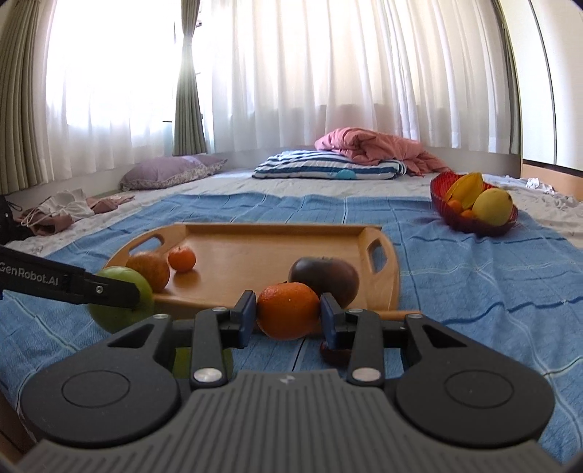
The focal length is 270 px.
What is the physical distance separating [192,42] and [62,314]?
200.7cm

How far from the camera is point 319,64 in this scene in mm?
1506

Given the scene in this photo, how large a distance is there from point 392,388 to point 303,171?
47.02 inches

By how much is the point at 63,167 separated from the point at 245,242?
1.082m

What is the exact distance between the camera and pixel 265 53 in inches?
60.77

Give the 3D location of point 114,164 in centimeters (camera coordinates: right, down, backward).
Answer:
(-94.4, -36.3, -122.0)

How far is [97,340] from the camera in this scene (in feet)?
0.648

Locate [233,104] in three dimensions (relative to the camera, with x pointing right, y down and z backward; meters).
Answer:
(-0.383, -0.871, -1.700)

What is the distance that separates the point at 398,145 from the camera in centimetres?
123.0

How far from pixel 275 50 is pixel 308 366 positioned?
187.0 cm

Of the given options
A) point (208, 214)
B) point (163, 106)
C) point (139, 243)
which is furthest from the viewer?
point (163, 106)

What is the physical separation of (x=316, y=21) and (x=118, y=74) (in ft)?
4.227

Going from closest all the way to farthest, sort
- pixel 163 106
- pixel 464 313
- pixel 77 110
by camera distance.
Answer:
pixel 464 313, pixel 77 110, pixel 163 106

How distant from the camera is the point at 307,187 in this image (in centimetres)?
99.2

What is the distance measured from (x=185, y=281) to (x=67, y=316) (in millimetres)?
162

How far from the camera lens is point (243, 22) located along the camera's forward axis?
4.866ft

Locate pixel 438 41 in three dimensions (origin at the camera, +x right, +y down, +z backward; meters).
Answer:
(0.974, -1.240, -1.247)

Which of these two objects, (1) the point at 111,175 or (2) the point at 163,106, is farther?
(2) the point at 163,106

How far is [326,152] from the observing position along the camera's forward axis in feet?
4.223

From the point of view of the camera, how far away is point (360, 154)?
115.5 centimetres

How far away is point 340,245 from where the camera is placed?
0.402 metres

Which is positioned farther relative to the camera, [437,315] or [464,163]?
[464,163]

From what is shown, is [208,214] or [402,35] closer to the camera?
[208,214]
